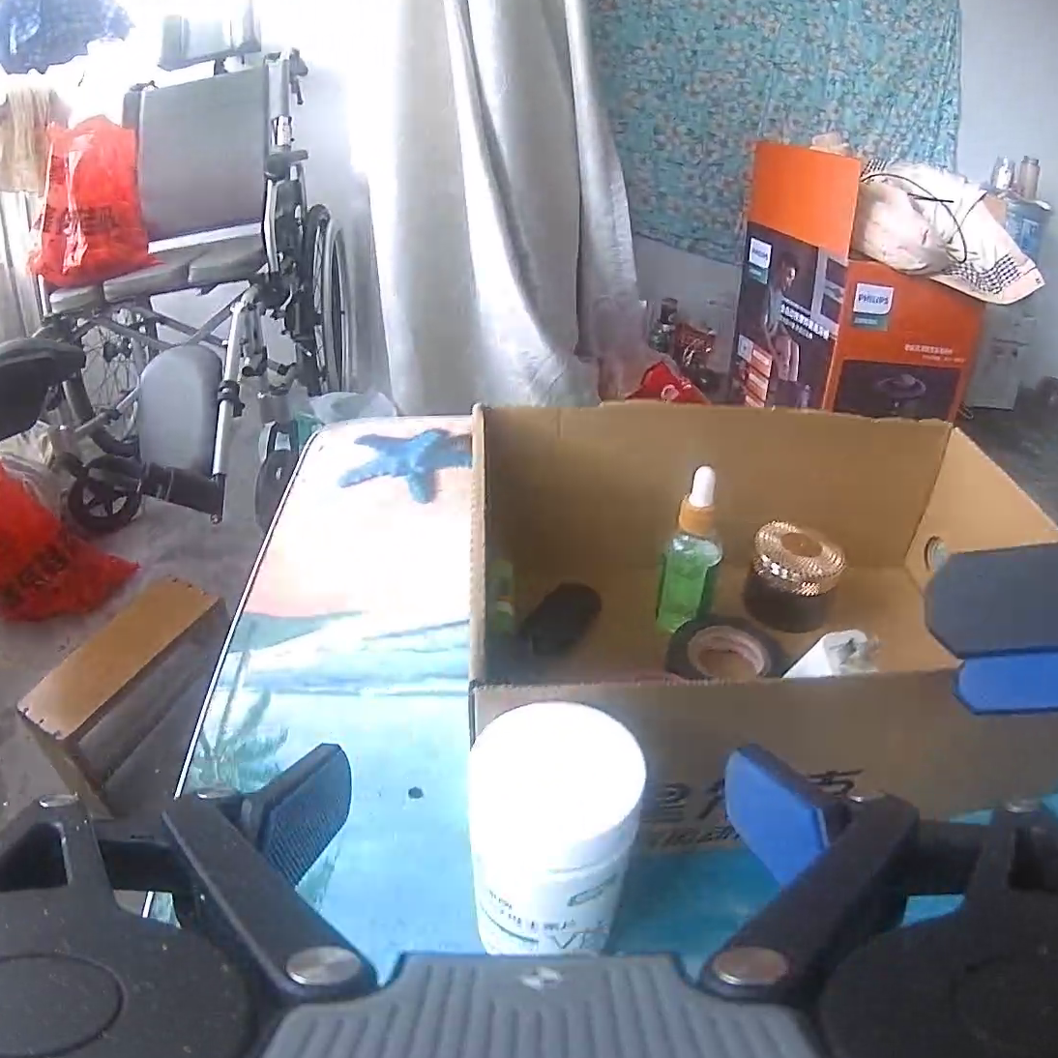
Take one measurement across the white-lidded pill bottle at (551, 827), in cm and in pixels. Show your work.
Real span ≈ 5.0 cm
Opposite edges: (469, 827), (639, 827)
Apparent span = 639 - 469 = 170 px
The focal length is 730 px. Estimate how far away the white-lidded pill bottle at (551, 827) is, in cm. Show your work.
Distance = focal length · real span / apparent span = 730 · 5.0 / 170 = 21.5 cm
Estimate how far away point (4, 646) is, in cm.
106.1
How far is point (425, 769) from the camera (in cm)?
34.4
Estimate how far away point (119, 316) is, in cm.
147.5
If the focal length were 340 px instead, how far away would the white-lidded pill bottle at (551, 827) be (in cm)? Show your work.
Distance = focal length · real span / apparent span = 340 · 5.0 / 170 = 10.0 cm
